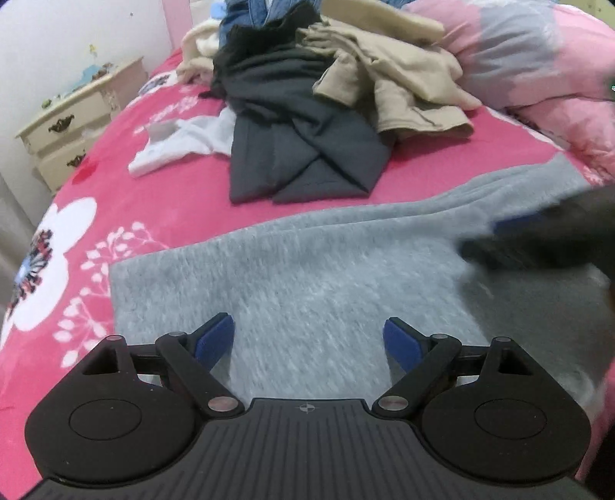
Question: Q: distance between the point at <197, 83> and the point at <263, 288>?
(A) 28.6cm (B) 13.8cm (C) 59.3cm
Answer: C

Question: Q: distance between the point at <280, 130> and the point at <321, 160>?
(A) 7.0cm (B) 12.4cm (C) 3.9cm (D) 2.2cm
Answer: A

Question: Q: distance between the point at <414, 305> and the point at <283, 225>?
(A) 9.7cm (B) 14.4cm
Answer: A

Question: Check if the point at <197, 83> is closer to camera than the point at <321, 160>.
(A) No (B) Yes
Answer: A

